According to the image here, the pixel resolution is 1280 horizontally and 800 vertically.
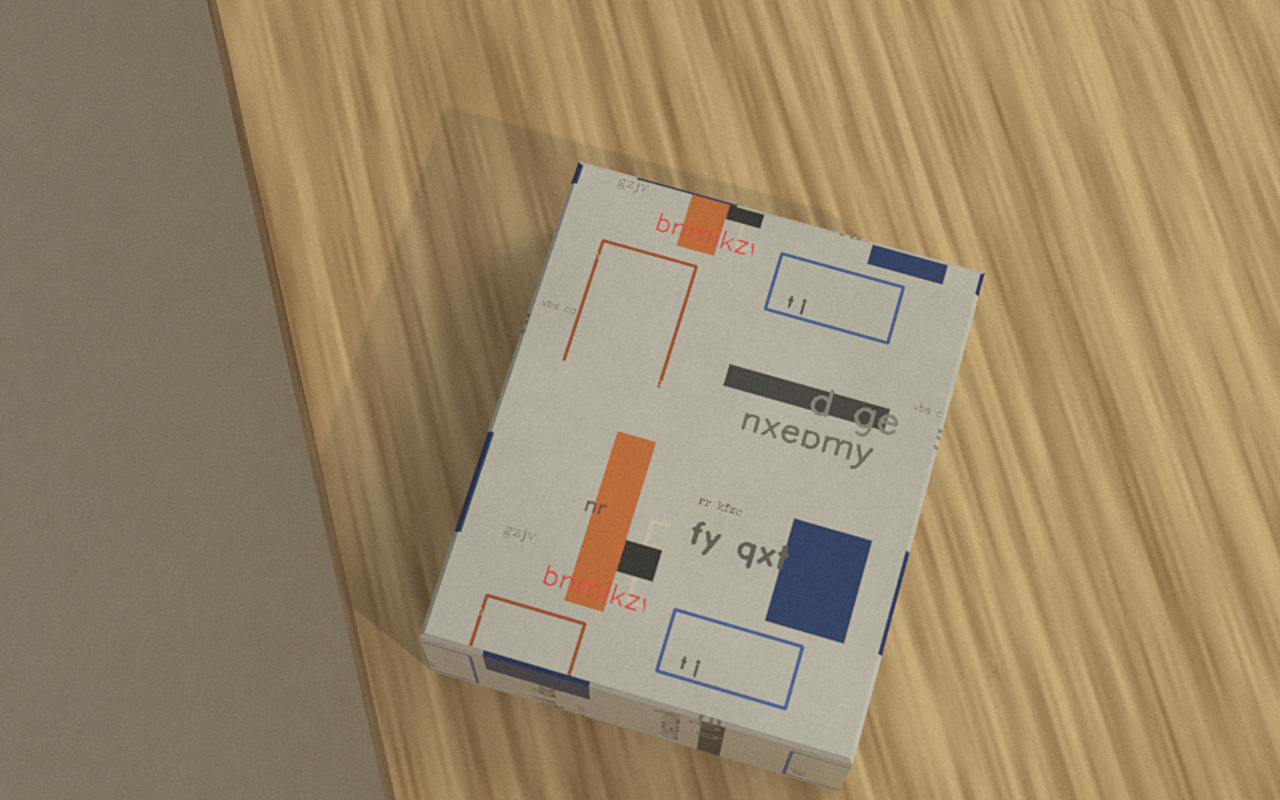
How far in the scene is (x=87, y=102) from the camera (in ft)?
3.957

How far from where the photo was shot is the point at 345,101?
17.86 inches

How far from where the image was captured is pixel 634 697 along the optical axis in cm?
38.7

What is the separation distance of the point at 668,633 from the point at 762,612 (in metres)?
0.016

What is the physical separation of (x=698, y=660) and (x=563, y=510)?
0.114 ft

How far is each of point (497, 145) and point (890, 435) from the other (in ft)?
0.338

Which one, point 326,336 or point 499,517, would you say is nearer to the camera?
point 499,517

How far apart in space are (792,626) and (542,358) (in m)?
0.064

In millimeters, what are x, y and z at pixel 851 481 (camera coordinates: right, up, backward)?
(36, -14, -399)

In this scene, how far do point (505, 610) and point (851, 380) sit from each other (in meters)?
0.073

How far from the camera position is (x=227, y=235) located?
3.880 feet

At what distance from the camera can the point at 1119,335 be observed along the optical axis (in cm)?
43.9

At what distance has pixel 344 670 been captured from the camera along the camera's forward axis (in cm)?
111.1

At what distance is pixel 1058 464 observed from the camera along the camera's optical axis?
43.1 centimetres

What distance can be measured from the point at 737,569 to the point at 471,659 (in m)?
0.048

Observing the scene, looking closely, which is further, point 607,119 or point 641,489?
point 607,119

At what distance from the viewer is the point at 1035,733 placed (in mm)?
415

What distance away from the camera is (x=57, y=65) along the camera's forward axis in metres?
1.213

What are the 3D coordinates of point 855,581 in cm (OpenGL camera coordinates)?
(3.7, -3.1, -39.3)

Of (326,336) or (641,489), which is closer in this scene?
(641,489)

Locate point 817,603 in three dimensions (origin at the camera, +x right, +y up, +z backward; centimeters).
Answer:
(3.0, -3.4, -39.2)
